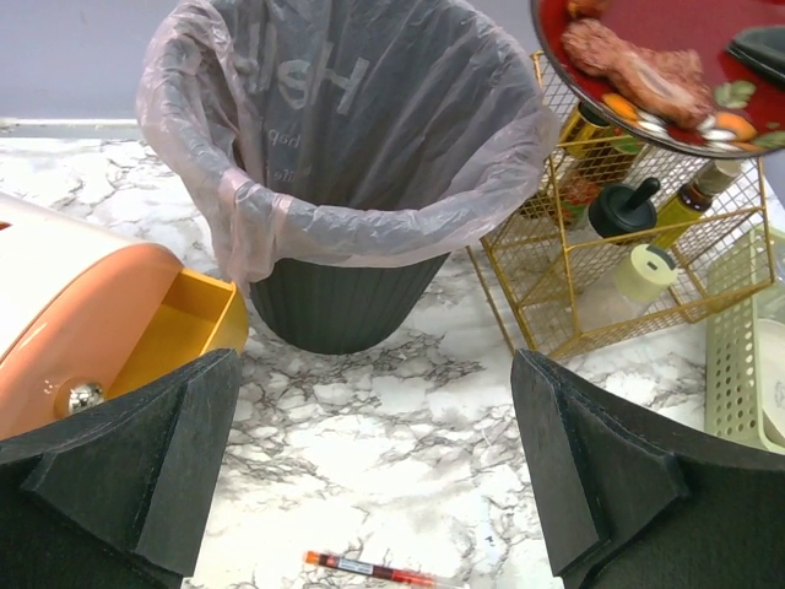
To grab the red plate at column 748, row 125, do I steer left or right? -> right
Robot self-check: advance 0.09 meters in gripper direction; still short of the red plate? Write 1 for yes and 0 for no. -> 1
